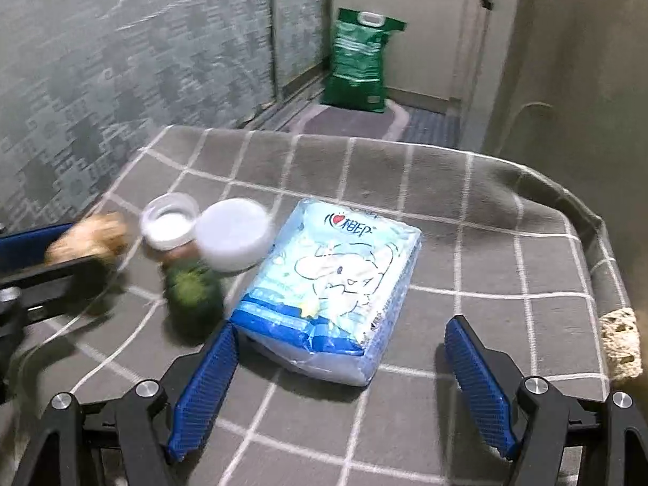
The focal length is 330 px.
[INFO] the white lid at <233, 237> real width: 4 cm
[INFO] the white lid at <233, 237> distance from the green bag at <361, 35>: 126 cm
